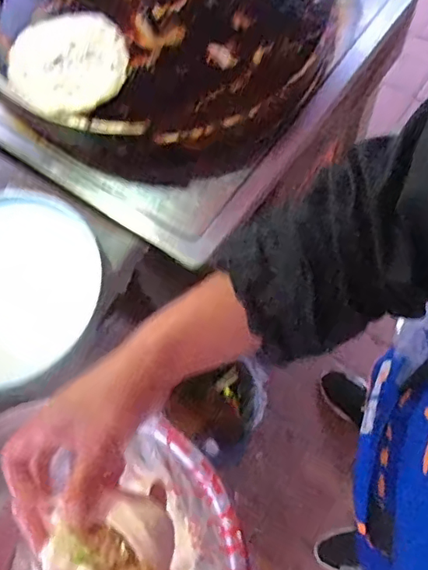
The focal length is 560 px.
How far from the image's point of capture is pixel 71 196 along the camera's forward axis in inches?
32.59

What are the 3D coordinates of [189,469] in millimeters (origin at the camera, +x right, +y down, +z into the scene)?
(-26, 193, 563)

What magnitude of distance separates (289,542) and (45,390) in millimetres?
808

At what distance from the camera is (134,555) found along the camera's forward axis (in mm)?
360

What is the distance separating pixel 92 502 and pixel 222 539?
0.684ft

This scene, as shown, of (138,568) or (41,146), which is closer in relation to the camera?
(138,568)

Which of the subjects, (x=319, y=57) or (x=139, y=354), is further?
(x=319, y=57)

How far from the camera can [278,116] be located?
849 millimetres

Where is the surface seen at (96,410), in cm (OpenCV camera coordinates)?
(-7.9, 8.6, 37.3)

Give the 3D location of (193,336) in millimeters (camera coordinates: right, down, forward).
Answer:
(-14, 37, 383)

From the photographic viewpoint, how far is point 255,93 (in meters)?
0.853

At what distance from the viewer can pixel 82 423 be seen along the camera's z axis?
373 millimetres

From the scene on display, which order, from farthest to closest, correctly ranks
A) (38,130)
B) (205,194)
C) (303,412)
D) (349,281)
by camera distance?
(303,412), (38,130), (205,194), (349,281)

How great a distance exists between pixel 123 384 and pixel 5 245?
0.434 m

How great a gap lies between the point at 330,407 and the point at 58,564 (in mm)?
1093

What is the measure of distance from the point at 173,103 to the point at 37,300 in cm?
35.3

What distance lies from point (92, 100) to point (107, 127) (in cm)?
8.8

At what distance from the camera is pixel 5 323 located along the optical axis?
72.2 centimetres

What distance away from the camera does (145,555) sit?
36.1 cm

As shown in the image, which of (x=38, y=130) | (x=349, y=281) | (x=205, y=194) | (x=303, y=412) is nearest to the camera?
(x=349, y=281)

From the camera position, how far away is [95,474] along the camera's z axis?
14.34 inches

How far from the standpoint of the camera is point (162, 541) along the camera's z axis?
1.211 ft
